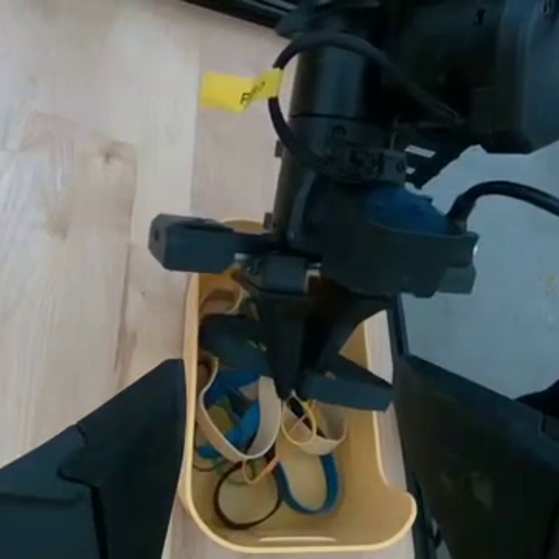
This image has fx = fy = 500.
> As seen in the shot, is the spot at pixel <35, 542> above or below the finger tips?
below
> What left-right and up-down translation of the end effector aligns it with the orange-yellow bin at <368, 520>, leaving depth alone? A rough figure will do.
3 in to the right, 7 in down
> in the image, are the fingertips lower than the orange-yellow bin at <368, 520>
no
